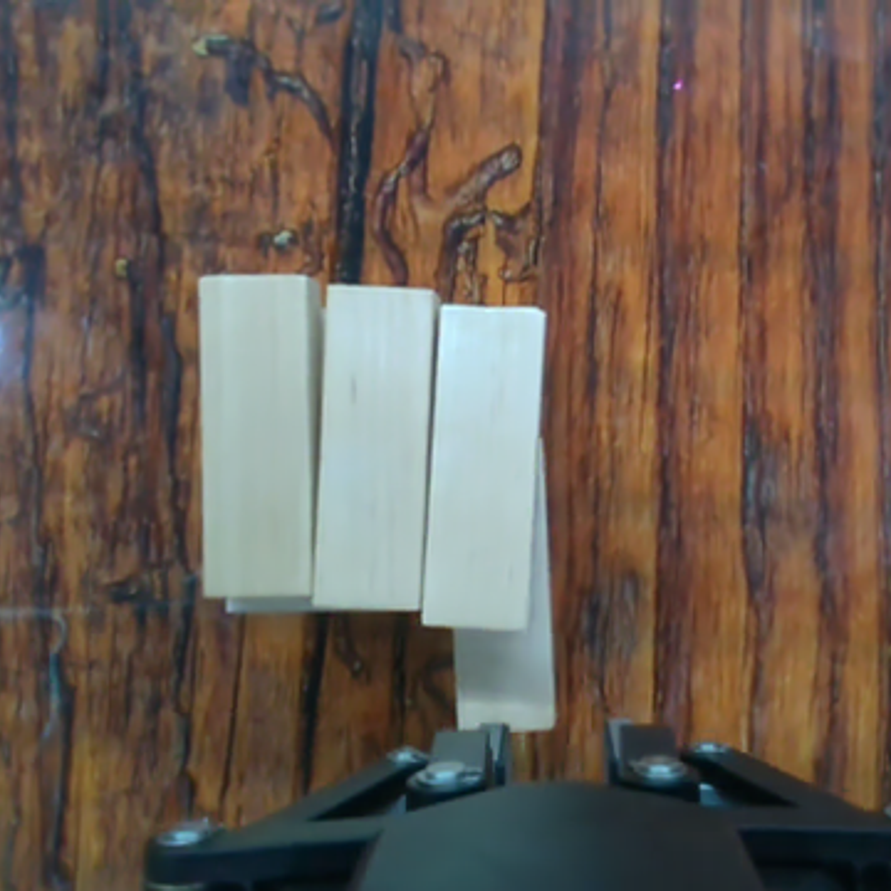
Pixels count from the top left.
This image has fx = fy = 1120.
**Question:** Find the true width of the Jenga.
[A] 2in
[B] 1in
[C] 4in
[D] 8in
**Answer:** [B]

**Question:** What would a ruler say the Jenga is, lengthwise?
[A] 2in
[B] 3in
**Answer:** [B]

**Question:** Report the depth value at the Jenga.
[A] 45in
[B] 21in
[C] 10in
**Answer:** [C]

